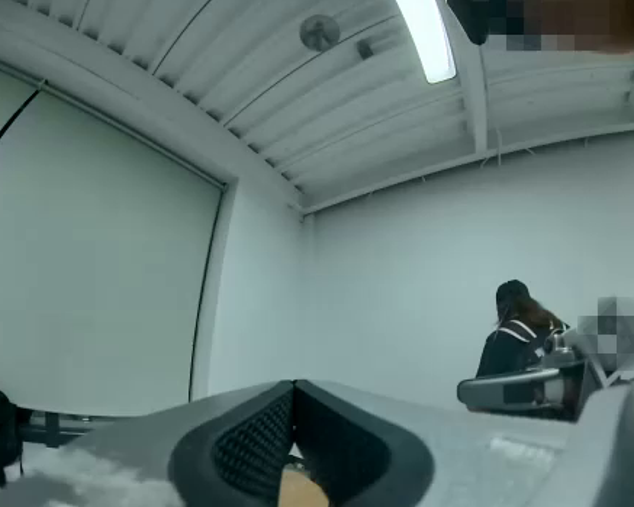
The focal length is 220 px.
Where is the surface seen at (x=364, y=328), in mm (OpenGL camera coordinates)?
(439, -664, -1899)

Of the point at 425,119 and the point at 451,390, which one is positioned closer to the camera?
the point at 451,390

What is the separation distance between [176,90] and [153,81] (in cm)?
19.3

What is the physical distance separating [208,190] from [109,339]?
139.2cm

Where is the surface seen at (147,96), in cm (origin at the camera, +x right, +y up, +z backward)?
(-114.9, 115.1, -108.4)

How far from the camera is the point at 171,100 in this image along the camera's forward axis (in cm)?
124.2

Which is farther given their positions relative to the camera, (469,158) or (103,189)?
(469,158)

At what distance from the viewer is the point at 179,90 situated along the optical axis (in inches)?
50.02

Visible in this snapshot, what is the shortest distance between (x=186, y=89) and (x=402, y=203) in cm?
214.4

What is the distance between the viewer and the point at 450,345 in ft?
4.954

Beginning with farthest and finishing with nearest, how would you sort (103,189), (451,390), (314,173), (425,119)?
(314,173) → (425,119) → (451,390) → (103,189)

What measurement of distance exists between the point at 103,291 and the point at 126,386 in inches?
23.16

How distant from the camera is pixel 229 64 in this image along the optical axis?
117.6 centimetres

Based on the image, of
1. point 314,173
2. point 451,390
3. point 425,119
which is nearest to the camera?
point 451,390

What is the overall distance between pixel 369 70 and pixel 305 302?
2.102 metres

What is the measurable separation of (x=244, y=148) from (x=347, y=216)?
126.8 centimetres

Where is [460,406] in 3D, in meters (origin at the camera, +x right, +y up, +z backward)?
(1.105, -1.104, -1.293)

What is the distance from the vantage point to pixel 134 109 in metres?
1.052

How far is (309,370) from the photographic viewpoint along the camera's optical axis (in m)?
1.978

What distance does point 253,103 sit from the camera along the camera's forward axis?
4.905 ft

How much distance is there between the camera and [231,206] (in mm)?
1725

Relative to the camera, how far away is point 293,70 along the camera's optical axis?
4.185 feet
